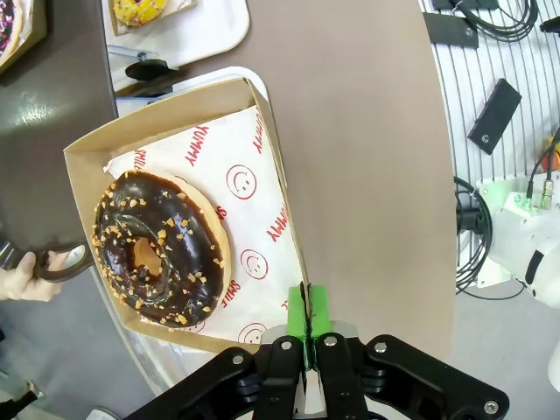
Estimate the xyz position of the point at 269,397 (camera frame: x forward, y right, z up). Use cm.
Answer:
(8.0, -0.3, -5.2)

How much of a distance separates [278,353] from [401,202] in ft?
1.27

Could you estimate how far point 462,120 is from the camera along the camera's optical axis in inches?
20.47

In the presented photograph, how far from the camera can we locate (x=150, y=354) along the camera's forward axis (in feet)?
1.19

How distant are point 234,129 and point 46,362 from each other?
10.775 ft

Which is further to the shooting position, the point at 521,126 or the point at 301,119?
the point at 521,126

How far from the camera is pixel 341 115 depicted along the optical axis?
0.41 metres

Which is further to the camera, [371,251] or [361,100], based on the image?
[371,251]

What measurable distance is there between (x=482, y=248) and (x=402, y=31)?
0.45m

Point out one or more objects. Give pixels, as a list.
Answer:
- cardboard tray (178, 115)
- chocolate donut (158, 248)

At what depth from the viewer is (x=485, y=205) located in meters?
0.53

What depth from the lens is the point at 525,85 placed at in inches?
18.43

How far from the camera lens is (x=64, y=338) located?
195.9cm

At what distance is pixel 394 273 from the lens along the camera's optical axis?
0.47 metres

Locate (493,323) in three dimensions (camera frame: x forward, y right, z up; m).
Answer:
(1.101, 0.939, -0.476)

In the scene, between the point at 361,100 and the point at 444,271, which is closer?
the point at 361,100

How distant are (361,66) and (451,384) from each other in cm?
40.7

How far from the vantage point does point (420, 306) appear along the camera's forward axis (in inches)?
19.15
